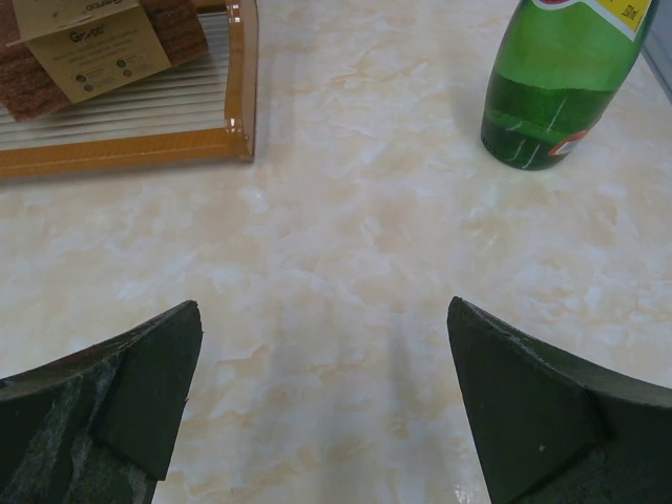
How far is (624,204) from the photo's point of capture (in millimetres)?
254

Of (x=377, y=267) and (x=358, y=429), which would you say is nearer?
(x=358, y=429)

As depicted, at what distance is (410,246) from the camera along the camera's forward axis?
24.7 centimetres

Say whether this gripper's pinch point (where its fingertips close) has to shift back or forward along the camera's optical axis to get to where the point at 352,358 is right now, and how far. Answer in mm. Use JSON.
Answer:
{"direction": "forward", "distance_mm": 67}

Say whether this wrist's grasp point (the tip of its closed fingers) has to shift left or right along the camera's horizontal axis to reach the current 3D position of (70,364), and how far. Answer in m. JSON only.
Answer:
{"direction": "left", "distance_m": 0.053}

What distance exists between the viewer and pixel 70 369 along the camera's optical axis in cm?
8.5

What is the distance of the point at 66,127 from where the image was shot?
0.312 meters

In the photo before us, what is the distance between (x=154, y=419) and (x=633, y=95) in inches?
14.48

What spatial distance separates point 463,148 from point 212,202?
174 mm

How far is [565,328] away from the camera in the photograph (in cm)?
21.7

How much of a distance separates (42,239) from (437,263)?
251 millimetres

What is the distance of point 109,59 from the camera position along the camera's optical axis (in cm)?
27.9

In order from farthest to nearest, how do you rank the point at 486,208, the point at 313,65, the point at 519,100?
the point at 313,65 > the point at 486,208 > the point at 519,100

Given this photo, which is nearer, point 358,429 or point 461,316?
point 461,316

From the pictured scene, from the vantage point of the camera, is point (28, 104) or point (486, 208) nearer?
point (486, 208)

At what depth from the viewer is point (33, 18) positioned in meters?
0.260

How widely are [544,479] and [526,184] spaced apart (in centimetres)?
21.9

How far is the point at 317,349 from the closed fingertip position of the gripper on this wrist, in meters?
0.076

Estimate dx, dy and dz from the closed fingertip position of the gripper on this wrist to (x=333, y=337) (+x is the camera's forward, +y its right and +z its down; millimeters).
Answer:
(73, 2, 24)

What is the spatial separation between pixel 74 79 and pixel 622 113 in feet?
1.271

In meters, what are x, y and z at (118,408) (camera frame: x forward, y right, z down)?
(0.089, -0.048, 0.034)

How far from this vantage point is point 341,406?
0.670ft

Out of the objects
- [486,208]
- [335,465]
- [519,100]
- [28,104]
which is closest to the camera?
[335,465]

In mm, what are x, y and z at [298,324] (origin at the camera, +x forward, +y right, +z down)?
(226, -20, 38)

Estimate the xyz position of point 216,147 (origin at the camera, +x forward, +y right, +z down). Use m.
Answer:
(0.265, -0.077, -0.070)

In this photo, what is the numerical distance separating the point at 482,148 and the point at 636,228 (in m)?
0.106

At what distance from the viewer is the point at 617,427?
6.3cm
